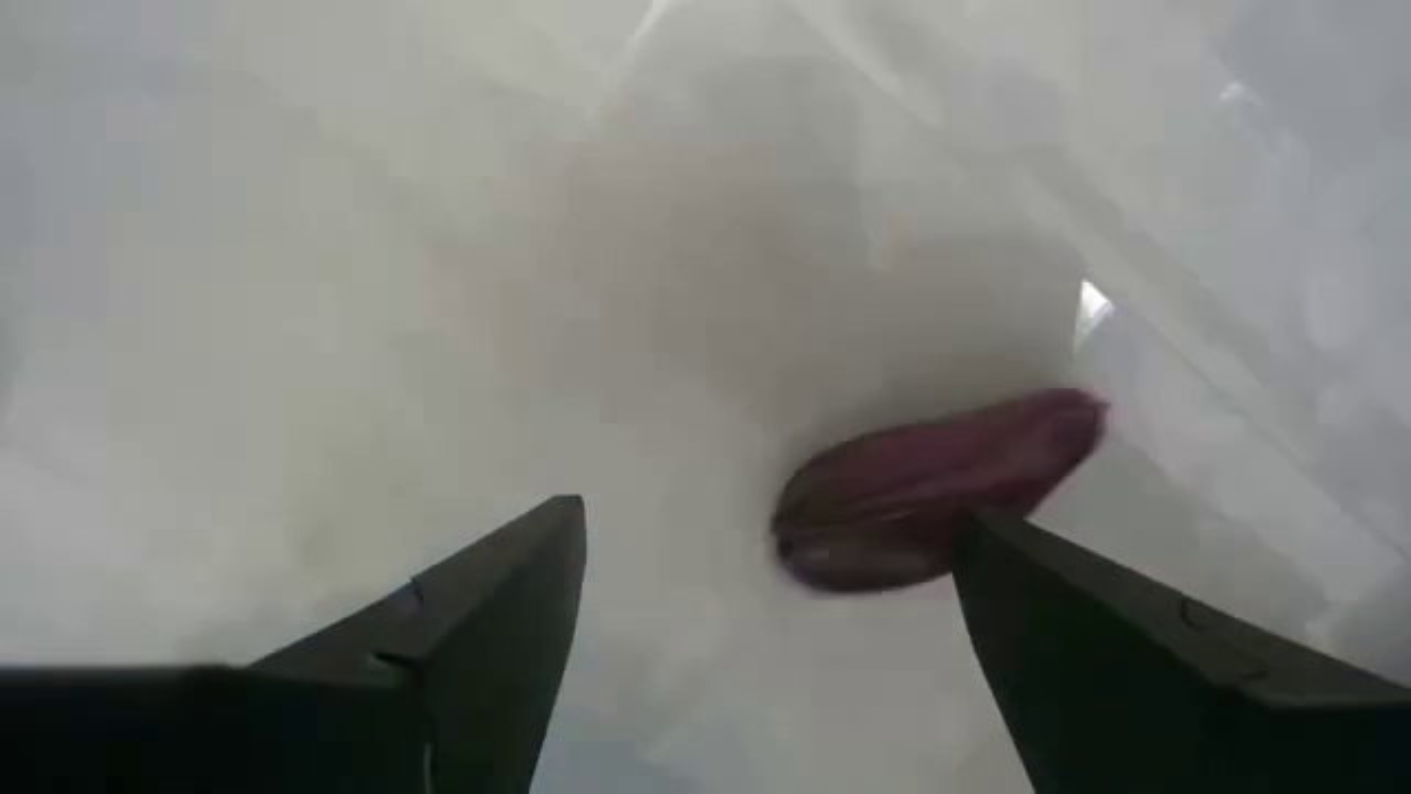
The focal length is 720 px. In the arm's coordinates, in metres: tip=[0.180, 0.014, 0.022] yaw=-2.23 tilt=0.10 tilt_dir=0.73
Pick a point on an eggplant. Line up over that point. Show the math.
Eggplant: at (938, 488)
Spot straight below the gripper: (779, 444)
Error right in the image ≈ 0.028 m
Error up in the image ≈ -0.002 m
Image right, in the arm's axes = (cos(yaw), sin(yaw)) = (cos(-2.23), sin(-2.23)) = (-0.612, -0.790)
Image up, in the arm's axes = (-sin(yaw), cos(yaw)) = (0.790, -0.612)
Move = error right × image right + error up × image up = 0.028 × (-0.612, -0.790) + (-0.002) × (0.790, -0.612) = (-0.019, -0.021) m
New position = tip + move = (0.180, 0.014) + (-0.019, -0.021) = (0.161, -0.007) m
Distance to move = √((-0.019)² + (-0.021)²) = 0.028 m
Already lined up (within 0.02 m)? 0.028 ≥ 0.02, so no
